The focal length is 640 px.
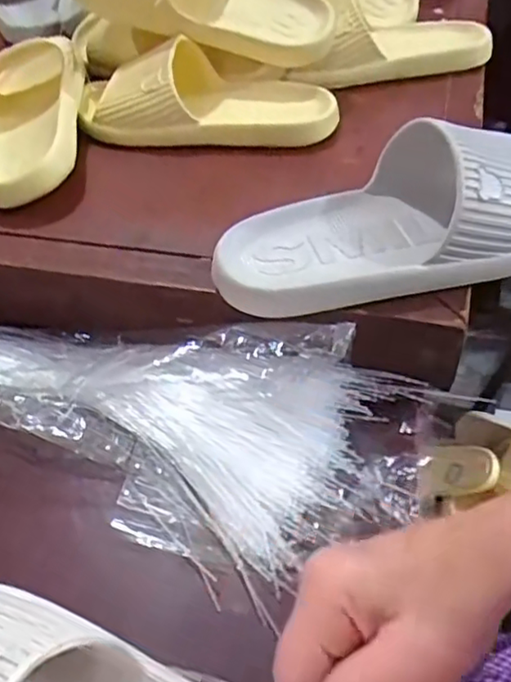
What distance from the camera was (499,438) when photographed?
1.164 metres

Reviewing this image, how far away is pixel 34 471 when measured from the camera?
421mm

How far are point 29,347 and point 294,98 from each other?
0.334 m

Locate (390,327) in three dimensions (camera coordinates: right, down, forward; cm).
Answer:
(8.4, -0.9, 39.7)

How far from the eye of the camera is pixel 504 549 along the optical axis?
255 millimetres

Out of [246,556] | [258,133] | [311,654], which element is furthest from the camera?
[258,133]

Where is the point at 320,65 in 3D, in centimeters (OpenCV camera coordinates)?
(6.2, -26.4, 60.3)

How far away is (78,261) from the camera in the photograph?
456mm

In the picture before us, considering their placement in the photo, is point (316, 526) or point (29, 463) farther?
point (29, 463)

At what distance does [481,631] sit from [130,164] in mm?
454

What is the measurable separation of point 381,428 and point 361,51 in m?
0.384

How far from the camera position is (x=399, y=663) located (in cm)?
23.0

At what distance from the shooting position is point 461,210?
15.11 inches

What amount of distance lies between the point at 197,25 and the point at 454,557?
0.501 m

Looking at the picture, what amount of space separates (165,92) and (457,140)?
0.845ft

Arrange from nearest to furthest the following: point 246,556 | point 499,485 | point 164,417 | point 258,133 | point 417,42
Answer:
point 246,556
point 164,417
point 258,133
point 417,42
point 499,485

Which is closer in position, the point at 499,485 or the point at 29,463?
the point at 29,463

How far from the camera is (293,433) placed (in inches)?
15.96

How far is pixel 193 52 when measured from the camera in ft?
1.894

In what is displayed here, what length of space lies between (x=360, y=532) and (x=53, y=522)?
0.622 ft

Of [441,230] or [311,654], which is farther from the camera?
[441,230]

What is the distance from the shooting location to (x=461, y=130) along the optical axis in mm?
417

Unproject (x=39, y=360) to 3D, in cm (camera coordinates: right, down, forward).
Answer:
(-16.0, 1.5, 46.7)
